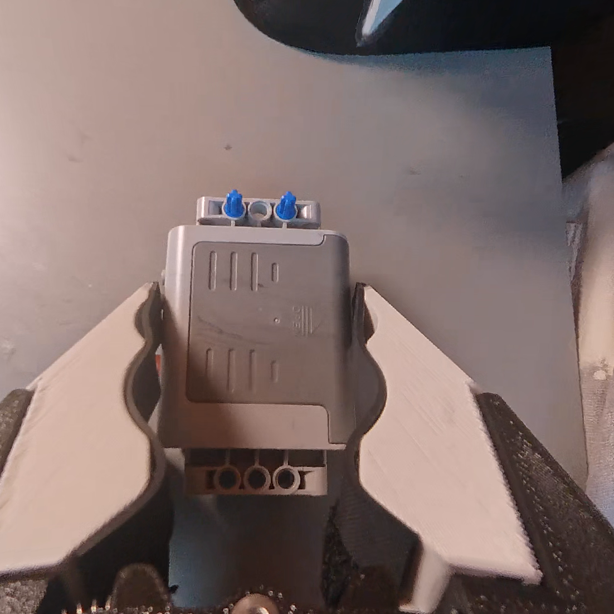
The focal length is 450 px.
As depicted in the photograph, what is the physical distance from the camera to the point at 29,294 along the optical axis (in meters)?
0.148

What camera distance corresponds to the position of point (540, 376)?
0.171m

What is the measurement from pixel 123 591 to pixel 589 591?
6.1 cm

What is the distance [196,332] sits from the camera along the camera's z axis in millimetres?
123

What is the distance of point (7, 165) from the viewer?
16.0 centimetres

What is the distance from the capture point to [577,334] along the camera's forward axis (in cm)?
18.2

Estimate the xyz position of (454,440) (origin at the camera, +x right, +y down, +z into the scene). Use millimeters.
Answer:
(26, 25, 83)

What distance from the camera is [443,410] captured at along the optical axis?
9.0cm

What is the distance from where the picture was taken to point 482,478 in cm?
7.6

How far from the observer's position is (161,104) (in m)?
0.179

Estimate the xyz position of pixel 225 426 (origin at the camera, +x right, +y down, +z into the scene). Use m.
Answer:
(-0.023, 0.033, 0.116)

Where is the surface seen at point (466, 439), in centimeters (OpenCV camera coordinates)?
(2.8, 2.5, 8.3)

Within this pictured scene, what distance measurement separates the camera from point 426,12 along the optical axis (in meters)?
0.196
